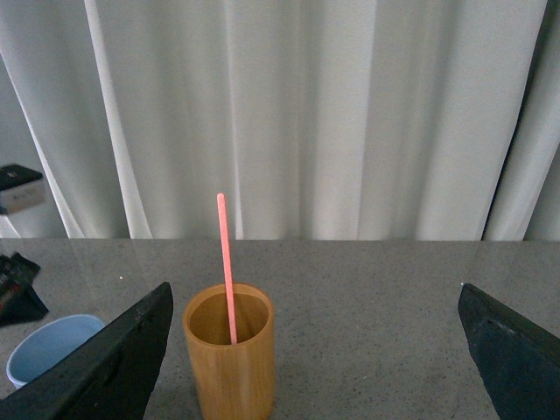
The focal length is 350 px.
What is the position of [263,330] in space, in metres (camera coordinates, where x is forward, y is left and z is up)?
(0.291, 0.014, -0.097)

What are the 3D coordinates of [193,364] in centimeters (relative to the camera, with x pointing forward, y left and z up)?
(30.4, 7.6, -13.1)

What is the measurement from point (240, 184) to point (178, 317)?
230mm

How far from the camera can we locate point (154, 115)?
53.4cm

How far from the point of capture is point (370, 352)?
1.391 feet

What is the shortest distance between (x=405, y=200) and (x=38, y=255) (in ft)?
2.146

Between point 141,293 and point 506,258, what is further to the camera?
point 506,258

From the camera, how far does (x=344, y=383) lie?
1.271 ft

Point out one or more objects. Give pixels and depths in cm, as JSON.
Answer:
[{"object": "white curtain", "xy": [332, 115], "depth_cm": 52.5}]

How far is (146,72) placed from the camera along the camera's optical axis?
0.503 metres

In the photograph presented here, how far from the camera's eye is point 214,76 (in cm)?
52.3

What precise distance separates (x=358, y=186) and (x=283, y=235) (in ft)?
0.545

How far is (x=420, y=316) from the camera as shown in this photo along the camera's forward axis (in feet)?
1.553

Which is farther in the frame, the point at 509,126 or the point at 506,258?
the point at 506,258

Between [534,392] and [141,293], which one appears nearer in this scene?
[534,392]

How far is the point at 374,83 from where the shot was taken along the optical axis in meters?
0.493

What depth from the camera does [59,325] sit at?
33.2 centimetres

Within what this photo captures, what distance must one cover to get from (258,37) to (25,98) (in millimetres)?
355
